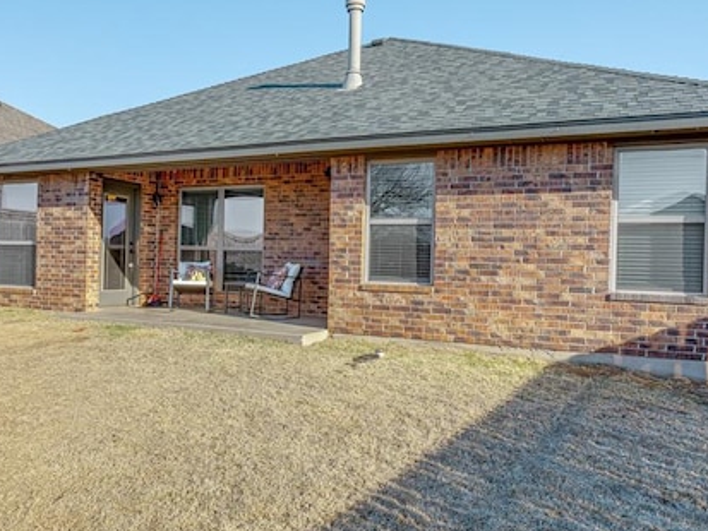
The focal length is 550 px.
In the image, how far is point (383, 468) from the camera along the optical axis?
3552mm

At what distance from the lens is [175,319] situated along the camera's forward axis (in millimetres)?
8666

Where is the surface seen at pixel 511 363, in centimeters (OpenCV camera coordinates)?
(181, 112, 629)

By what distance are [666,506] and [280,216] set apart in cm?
745

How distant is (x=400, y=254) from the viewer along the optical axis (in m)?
7.35

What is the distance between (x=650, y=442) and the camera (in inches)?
160

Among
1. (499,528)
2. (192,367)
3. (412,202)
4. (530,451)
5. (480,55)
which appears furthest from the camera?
(480,55)

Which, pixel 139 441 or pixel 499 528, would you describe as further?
pixel 139 441

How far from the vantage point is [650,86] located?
21.5 ft

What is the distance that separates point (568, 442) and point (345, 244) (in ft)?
13.9

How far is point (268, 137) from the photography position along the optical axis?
312 inches

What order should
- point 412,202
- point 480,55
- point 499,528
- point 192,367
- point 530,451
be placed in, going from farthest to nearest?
point 480,55, point 412,202, point 192,367, point 530,451, point 499,528

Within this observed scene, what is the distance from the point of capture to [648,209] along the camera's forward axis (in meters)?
6.09

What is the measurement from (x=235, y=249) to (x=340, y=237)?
3.09 m

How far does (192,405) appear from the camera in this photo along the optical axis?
192 inches

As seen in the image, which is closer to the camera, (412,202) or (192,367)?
(192,367)

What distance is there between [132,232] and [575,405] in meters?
8.47

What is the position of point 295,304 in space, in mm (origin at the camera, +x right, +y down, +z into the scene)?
(-991, 646, 9527)

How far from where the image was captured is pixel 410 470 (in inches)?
139

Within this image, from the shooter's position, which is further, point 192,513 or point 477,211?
point 477,211

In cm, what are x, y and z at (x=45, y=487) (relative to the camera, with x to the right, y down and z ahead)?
(-176, 126, 328)

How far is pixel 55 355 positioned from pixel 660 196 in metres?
7.28

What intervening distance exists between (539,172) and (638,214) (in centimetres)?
121
